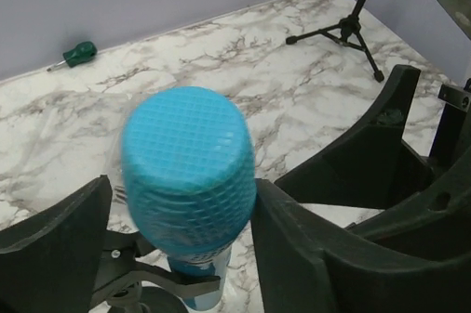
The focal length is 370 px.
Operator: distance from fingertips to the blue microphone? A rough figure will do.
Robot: about 0.05 m
